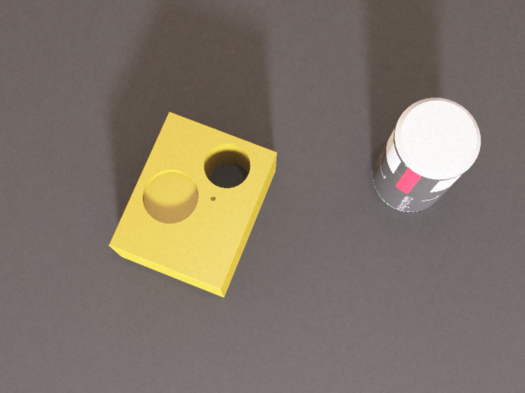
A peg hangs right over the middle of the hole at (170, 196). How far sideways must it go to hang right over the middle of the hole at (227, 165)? 2 inches
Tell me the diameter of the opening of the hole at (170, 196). 2 inches
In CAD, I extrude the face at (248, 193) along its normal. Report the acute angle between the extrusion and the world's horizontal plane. 90 degrees
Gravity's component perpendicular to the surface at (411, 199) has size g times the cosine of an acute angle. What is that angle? 90 degrees
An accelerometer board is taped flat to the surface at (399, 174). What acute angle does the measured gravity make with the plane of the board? 0 degrees
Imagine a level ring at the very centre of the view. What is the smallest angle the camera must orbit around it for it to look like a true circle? 14 degrees
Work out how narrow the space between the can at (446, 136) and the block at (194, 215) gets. 4 inches
